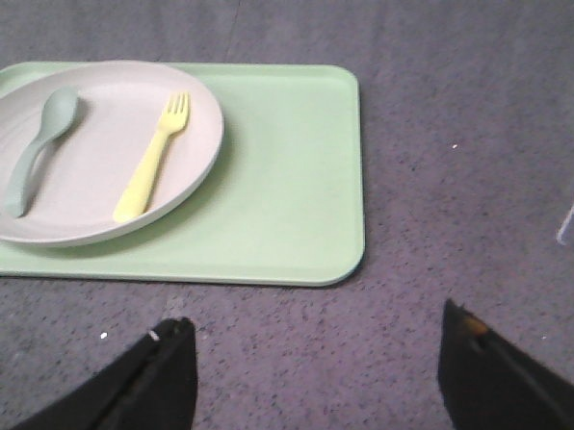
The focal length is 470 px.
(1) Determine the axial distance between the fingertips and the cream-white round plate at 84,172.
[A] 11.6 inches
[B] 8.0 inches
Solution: A
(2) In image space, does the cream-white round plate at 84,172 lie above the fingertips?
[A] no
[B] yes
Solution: B
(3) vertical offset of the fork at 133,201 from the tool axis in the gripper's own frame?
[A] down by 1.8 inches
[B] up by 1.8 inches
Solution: A
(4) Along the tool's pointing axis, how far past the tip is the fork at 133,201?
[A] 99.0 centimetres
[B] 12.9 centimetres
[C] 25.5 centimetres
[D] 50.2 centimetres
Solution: C
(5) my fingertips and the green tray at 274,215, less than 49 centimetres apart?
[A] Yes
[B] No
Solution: A
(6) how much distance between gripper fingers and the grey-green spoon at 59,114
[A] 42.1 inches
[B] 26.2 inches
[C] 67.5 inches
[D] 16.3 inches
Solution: D
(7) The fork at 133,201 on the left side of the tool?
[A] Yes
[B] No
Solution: A
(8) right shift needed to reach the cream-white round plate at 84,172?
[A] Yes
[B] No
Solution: B
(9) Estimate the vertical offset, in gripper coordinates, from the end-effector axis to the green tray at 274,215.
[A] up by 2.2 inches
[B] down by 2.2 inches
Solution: B
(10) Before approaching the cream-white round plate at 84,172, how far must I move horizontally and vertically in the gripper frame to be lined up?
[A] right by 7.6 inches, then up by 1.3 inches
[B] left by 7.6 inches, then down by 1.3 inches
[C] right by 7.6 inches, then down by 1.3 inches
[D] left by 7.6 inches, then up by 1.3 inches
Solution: B
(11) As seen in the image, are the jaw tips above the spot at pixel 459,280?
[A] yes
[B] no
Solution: B
